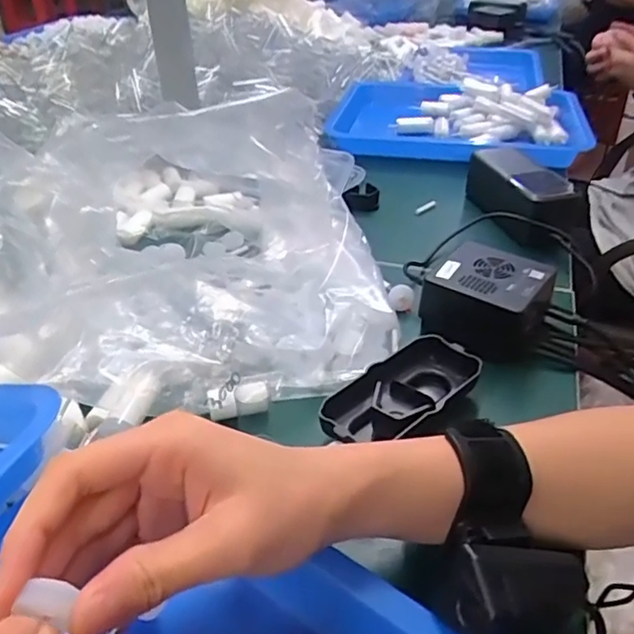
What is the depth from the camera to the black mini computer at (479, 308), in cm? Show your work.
Edges: (423, 280), (543, 318)
True size parallel to the image plane ≈ 9.6 cm
Size in pixels = √((543 − 423)² + (318 − 280)²) = 126 px
Focal length ≈ 590 px
Depth = focal length × true size / size in pixels = 590 × 9.6 / 126 = 45.0 cm
